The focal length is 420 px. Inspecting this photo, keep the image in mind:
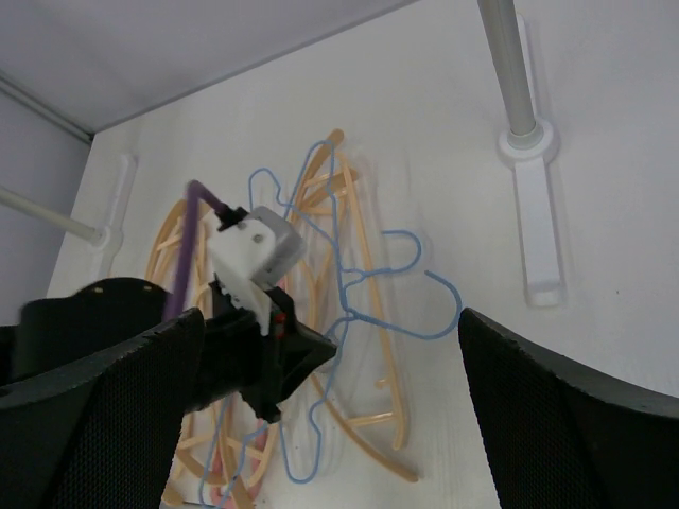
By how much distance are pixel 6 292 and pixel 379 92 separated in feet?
2.620

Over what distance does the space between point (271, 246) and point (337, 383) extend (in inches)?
10.39

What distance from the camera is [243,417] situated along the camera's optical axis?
509 mm

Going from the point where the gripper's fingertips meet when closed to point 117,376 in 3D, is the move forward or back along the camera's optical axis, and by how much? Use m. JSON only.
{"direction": "back", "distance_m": 0.059}

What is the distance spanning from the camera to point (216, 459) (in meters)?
0.495

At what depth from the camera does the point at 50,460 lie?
0.069 m

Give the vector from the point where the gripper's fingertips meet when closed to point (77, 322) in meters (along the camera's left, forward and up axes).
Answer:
(0.118, 0.042, -0.010)

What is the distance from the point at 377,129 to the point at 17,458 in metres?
0.570

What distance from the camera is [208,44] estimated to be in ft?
2.496

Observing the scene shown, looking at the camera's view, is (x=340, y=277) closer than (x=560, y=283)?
No

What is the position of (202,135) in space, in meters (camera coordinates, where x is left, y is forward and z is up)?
(0.254, 0.765, 0.227)

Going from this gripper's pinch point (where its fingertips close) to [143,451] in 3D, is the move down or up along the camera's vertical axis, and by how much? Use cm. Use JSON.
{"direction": "down", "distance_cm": 2.8}

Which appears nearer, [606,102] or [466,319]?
[466,319]

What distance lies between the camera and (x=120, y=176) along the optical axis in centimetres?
80.9

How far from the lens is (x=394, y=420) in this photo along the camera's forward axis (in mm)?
427

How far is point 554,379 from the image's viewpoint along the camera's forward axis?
8.5 centimetres

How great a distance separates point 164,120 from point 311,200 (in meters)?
0.468

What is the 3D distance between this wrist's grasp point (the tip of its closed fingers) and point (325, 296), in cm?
37.1

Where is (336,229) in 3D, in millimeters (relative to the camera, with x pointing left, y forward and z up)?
(3, 543, 37)

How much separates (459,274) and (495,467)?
0.353m

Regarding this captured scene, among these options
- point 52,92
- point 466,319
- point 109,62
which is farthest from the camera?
point 52,92

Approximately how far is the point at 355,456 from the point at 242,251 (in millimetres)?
282

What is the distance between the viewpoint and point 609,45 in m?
0.472

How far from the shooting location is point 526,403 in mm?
96

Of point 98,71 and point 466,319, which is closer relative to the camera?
point 466,319

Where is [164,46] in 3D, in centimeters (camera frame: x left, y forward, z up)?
(32.6, 76.9, 39.6)

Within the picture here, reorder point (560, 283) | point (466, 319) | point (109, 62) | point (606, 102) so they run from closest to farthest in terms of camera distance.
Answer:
1. point (466, 319)
2. point (560, 283)
3. point (606, 102)
4. point (109, 62)
